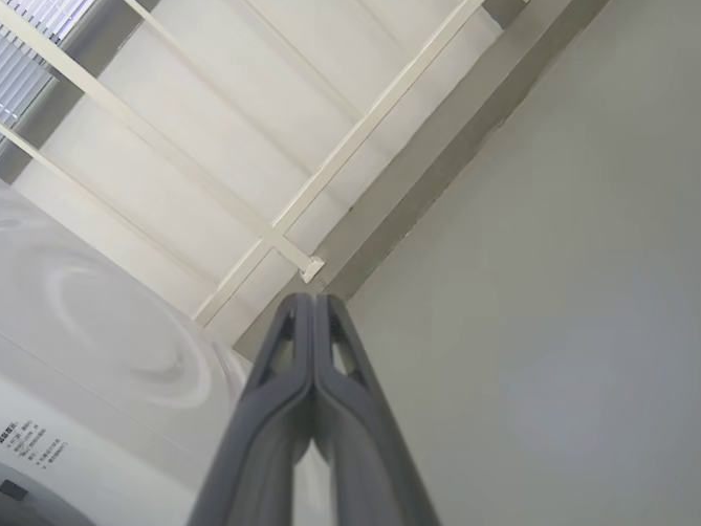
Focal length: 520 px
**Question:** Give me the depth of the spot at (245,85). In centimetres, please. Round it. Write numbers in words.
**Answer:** One hundred seventeen centimetres.

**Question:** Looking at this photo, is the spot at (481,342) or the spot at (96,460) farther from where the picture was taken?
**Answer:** The spot at (481,342).

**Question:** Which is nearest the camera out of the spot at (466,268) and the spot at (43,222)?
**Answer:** The spot at (43,222).

